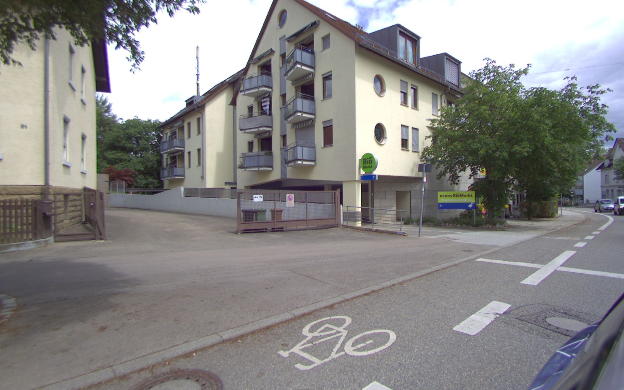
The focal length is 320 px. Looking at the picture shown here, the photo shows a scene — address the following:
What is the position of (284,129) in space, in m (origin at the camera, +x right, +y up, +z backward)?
(-1.64, 4.13, -22.40)

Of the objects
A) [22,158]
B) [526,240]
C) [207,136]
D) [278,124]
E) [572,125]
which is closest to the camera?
[22,158]

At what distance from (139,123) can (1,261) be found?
109ft

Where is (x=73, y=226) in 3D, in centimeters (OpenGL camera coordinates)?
(-918, -133, -1267)

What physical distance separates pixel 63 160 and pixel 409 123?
1808cm

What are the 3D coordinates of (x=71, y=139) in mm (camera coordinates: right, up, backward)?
(-9180, 1939, -12560)

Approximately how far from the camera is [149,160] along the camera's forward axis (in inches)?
1362

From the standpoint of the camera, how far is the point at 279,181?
28.1m

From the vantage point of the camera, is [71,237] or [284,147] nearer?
[71,237]

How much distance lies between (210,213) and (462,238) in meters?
13.7

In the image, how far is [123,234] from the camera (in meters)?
11.8

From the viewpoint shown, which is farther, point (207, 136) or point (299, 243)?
point (207, 136)

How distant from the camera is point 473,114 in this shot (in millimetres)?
18004

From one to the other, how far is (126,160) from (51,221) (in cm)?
2743

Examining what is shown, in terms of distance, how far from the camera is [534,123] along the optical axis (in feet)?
55.6

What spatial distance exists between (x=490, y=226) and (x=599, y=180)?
80697mm

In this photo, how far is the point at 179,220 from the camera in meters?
16.2

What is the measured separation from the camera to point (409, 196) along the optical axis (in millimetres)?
21969

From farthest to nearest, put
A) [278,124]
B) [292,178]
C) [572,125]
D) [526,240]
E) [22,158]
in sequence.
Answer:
[292,178]
[278,124]
[572,125]
[526,240]
[22,158]

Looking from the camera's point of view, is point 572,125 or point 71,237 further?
point 572,125

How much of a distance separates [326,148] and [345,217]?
411cm

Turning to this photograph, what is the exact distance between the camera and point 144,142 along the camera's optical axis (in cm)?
3501

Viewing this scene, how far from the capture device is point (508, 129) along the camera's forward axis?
17764 millimetres
